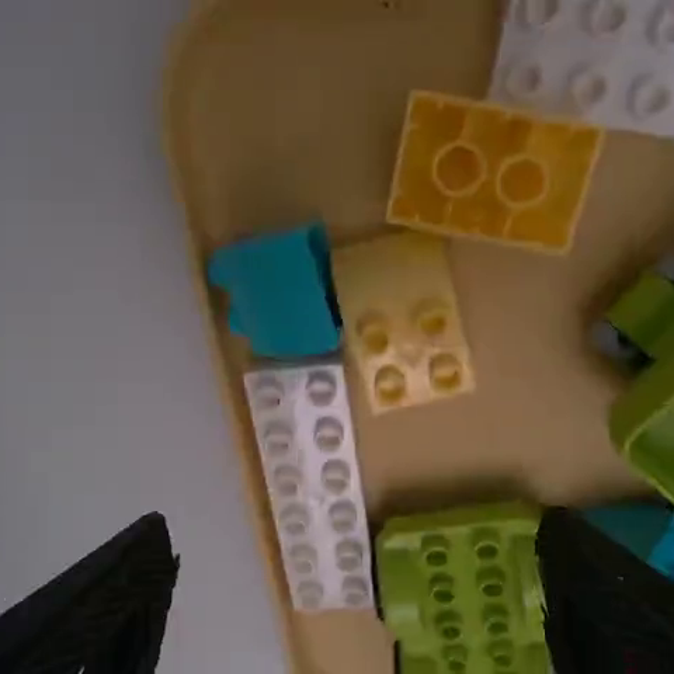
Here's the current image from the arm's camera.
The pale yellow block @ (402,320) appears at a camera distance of 15.6 cm.
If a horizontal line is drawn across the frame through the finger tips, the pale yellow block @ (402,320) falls above it.
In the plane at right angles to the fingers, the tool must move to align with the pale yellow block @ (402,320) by 1.3 cm to the right and 1.0 cm up.
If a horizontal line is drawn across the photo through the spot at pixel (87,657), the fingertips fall above it.
